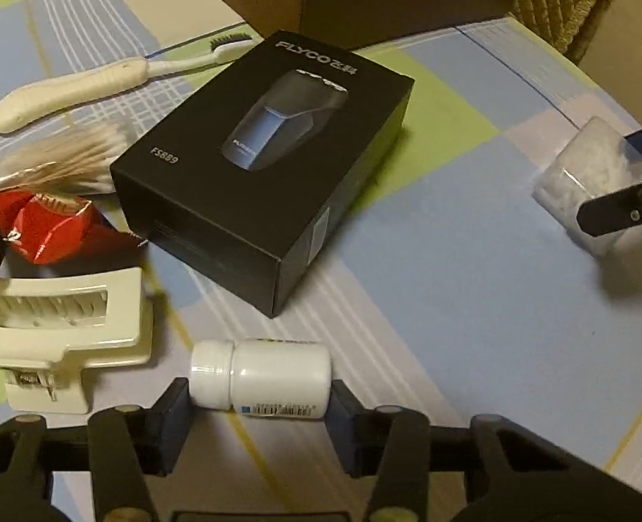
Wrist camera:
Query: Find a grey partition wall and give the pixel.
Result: This image doesn't seem to have a grey partition wall in it.
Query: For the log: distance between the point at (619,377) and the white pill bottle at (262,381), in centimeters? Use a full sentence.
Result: The distance of the point at (619,377) from the white pill bottle at (262,381) is about 18.4 centimeters.
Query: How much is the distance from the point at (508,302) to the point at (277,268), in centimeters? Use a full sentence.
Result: The segment joining the point at (508,302) and the point at (277,268) has a length of 11.9 centimeters.
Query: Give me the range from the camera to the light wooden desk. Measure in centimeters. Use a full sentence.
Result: No light wooden desk in view, so I can't say.
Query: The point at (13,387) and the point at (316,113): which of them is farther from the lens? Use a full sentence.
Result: Of the point at (13,387) and the point at (316,113), the one sitting further away is the point at (316,113).
